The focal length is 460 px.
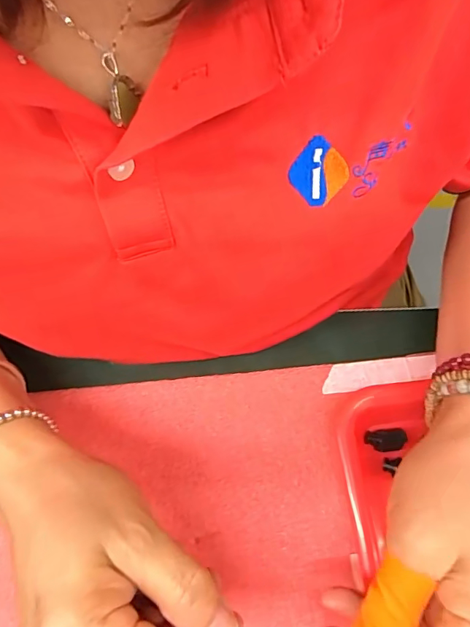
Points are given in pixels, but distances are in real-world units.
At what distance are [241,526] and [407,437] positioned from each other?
4.53 inches

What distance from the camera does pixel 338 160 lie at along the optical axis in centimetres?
19.4

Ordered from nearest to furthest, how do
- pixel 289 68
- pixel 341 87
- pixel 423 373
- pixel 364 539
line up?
pixel 289 68 < pixel 341 87 < pixel 364 539 < pixel 423 373

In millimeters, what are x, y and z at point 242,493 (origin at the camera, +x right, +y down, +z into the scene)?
(5, 112, 285)

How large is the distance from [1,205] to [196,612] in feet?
0.608

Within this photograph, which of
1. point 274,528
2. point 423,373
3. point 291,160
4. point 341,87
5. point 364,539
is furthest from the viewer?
point 423,373

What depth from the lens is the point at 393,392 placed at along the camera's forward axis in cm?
28.3

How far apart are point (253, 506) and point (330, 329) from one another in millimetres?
130

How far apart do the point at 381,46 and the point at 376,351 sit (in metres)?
0.200

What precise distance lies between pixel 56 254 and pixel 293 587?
22.5 cm

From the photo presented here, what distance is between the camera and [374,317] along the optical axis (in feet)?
1.065

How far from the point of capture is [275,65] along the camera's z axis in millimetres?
141

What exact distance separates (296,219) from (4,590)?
0.883 feet

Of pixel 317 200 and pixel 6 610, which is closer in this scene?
pixel 317 200

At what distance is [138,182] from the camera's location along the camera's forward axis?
0.201m

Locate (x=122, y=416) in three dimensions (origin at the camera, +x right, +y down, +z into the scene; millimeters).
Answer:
(-75, 69, 306)

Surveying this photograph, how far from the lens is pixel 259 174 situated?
0.201 metres

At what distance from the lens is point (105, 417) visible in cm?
30.6

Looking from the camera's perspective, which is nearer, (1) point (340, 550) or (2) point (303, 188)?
(2) point (303, 188)

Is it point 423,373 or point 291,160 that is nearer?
point 291,160

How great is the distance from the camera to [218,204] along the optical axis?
21.1cm

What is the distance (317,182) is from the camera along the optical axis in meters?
0.203

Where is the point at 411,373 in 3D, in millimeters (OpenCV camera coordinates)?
(119, 40, 307)
